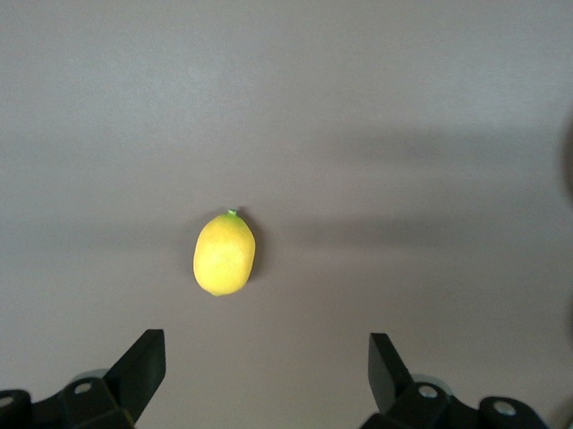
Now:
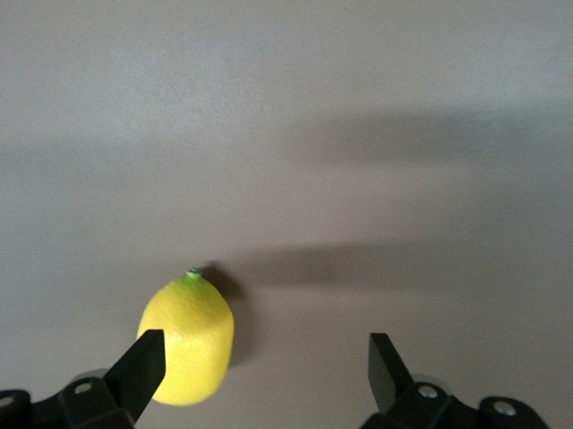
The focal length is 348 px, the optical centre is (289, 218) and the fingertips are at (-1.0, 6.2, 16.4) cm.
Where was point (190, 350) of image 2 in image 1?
[232, 254]
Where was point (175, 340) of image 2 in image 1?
[223, 247]
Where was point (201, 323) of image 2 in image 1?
[238, 239]
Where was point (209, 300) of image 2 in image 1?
[242, 227]
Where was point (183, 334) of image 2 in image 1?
[228, 244]
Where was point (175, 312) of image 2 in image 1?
[223, 231]
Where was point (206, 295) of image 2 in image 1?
[240, 224]
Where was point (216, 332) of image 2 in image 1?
[246, 245]
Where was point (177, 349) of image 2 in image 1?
[224, 252]
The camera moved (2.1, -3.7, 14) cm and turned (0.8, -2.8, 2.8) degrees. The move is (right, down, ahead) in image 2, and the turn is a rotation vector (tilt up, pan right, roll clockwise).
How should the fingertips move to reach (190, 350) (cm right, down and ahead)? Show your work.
Same point in image 1: (232, 254)
Lens distortion: small
Without the rotation = (232, 254) rotated by (-0.8, 2.8, -2.8) degrees = (251, 261)
Disparity in y = 261 - 350 = -89 px
Pixels from centre = 261 - 218 = 43 px
Depth = (focal length * move down - pixels from centre * move ahead) / disparity = (348 * (-3.7) - 43 * 14) / (-89) = (-1287.6 - 602) / (-89) = -1889.6 / (-89) = 21.2 cm
Right of the camera = (x - centre x) * depth / focal length = (190 - 289) * 21.2 / 348 = -6.0 cm
Down from the camera = (y - centre y) * depth / focal length = (350 - 218) * 21.2 / 348 = 8.0 cm
From the fingertips = (right, down, depth) - fingertips = (-6.0, 8.0, 21.2) - (-1.0, 6.2, 16.4) = (-5.0, 1.8, 4.8) cm
If I closed now, would that point be between the fingertips? no
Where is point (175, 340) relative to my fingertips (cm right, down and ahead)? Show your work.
Same point in image 1: (223, 247)
Lens distortion: small
Without the rotation = (223, 247) rotated by (-0.8, 2.8, -2.8) degrees = (242, 254)
Disparity in y = 254 - 340 = -86 px
Pixels from centre = 254 - 218 = 36 px
Depth = (focal length * move down - pixels from centre * move ahead) / disparity = (348 * (-3.7) - 36 * 14) / (-86) = (-1287.6 - 504) / (-86) = -1791.6 / (-86) = 20.8 cm
Right of the camera = (x - centre x) * depth / focal length = (175 - 289) * 20.8 / 348 = -6.8 cm
Down from the camera = (y - centre y) * depth / focal length = (340 - 218) * 20.8 / 348 = 7.3 cm
From the fingertips = (right, down, depth) - fingertips = (-6.8, 7.3, 20.8) - (-1.0, 6.2, 16.4) = (-5.8, 1.1, 4.4) cm
If I closed now, would that point be between the fingertips? no
